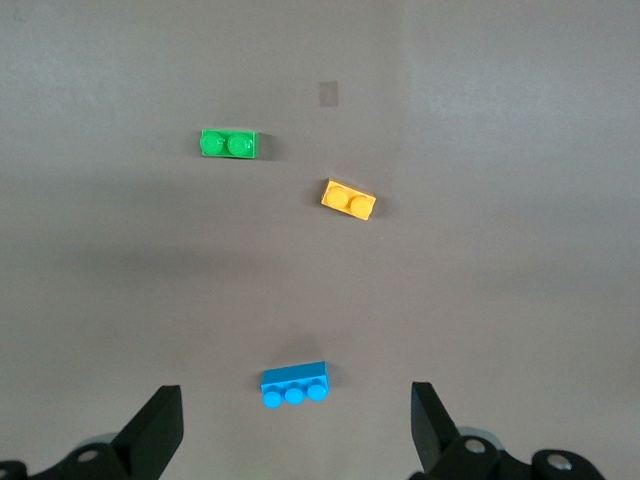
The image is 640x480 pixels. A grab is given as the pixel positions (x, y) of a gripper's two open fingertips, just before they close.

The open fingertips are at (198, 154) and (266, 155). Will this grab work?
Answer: Yes

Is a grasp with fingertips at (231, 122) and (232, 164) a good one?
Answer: Yes

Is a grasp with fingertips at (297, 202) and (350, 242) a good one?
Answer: No

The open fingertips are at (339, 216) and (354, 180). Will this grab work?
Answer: Yes

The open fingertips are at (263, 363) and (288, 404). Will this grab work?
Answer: Yes

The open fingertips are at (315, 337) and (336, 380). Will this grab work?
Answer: No

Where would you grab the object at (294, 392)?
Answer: [[296, 361], [310, 401]]

